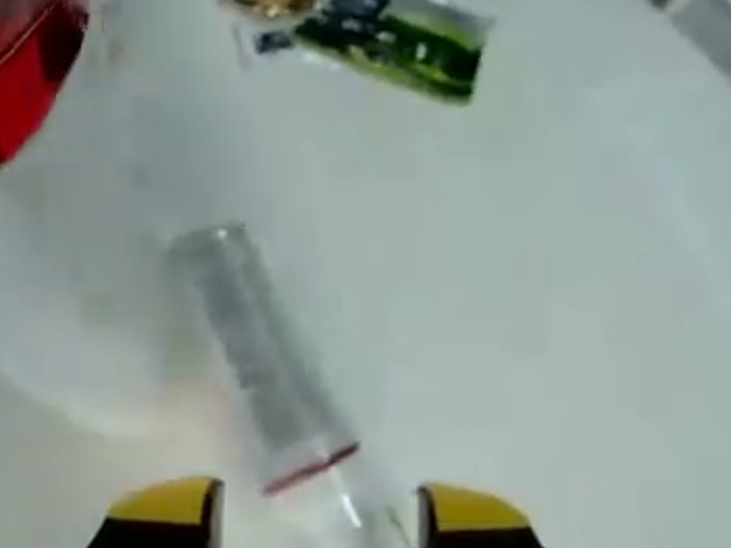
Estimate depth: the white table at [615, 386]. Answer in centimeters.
About 17 centimeters.
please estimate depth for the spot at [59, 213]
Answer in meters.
Roughly 0.15 meters.
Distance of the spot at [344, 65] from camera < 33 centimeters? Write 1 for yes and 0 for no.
1
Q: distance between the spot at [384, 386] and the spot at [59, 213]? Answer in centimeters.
Estimated: 15 centimeters.
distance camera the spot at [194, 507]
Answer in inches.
Around 3 inches.
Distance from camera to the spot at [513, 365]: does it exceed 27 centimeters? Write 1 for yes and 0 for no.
0
